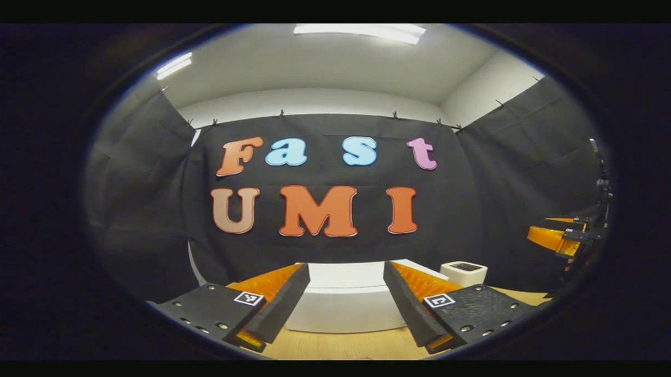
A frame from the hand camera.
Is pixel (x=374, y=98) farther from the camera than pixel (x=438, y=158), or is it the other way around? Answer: Probably pixel (x=374, y=98).
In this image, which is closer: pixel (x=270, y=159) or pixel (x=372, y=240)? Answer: Pixel (x=372, y=240), by the look of it.
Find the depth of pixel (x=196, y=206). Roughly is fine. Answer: Roughly 35 in from the viewpoint.
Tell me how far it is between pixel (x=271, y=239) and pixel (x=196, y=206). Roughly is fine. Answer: Estimated: 24 in.
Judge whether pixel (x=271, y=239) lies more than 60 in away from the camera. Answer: No.
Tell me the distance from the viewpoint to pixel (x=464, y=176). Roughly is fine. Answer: Roughly 30 in.
